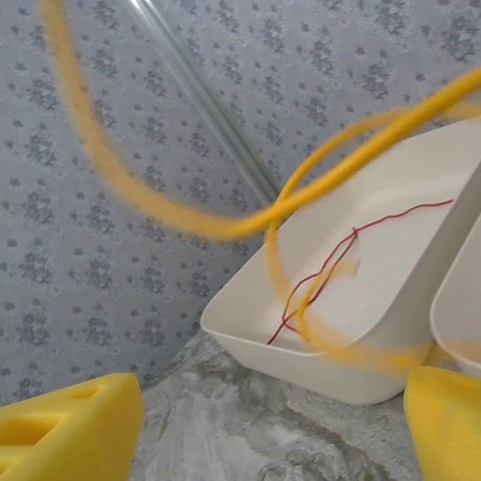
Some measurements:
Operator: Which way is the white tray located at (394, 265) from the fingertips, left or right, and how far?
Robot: Approximately 14.4 centimeters to the right.
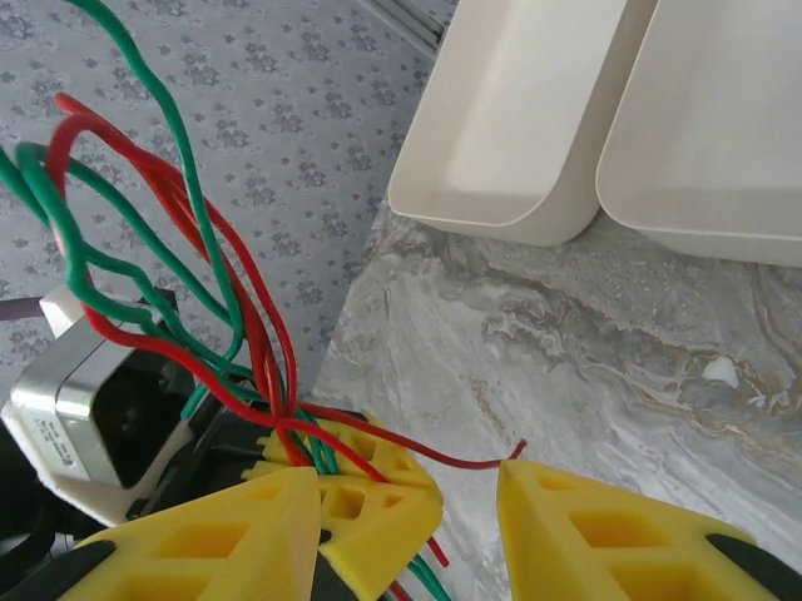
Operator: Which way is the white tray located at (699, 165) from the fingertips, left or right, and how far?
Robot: Approximately 22.5 centimeters to the right.
